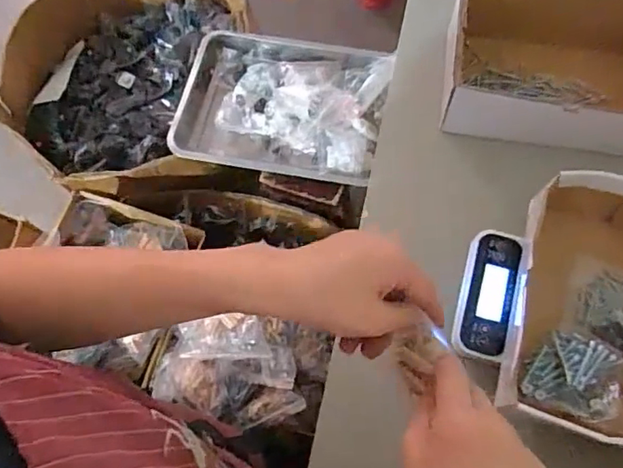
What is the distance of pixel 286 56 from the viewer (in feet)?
3.467

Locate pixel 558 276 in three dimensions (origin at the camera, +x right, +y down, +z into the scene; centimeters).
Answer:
(27.8, 4.7, 59.6)

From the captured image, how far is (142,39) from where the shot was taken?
1.350 meters

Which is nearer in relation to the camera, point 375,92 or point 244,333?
point 244,333

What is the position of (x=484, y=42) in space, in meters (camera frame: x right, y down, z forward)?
(0.230, -0.253, 0.709)

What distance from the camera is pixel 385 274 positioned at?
13.67 inches

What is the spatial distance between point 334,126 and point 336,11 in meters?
1.093

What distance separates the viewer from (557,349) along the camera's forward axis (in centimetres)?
52.6

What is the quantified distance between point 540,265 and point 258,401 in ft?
1.626

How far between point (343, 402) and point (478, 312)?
0.170 m

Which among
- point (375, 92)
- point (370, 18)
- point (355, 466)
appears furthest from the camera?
point (370, 18)

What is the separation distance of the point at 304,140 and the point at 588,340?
0.584m

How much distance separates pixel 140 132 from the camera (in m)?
1.252

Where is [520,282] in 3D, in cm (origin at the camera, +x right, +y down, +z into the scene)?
(22.4, 5.2, 56.8)

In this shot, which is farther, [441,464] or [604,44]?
[604,44]

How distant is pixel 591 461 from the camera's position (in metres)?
0.614

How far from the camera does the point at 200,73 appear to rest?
1088 mm

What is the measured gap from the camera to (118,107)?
127.4cm

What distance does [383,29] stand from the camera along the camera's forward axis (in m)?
1.813

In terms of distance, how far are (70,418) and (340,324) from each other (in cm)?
16.5

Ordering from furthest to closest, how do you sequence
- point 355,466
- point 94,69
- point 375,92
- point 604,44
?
point 94,69
point 375,92
point 604,44
point 355,466

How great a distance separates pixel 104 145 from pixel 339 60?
57.9cm

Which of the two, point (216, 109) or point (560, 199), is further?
point (216, 109)
